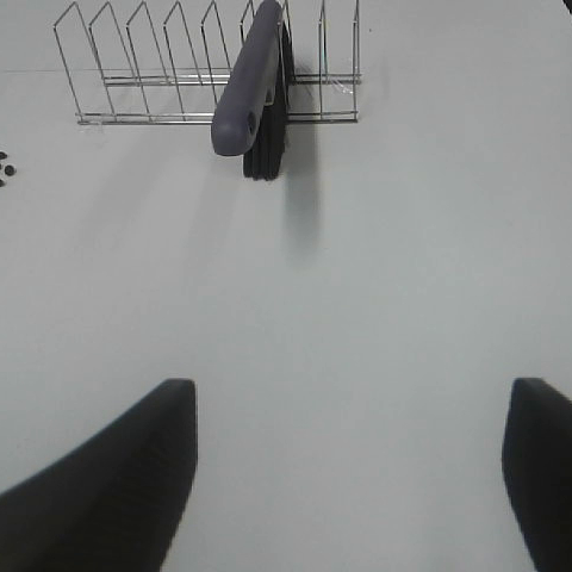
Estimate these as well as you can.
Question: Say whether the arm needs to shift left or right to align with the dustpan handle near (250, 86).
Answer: Confirmed: left.

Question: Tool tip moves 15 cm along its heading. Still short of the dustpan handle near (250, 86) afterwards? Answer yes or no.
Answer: yes

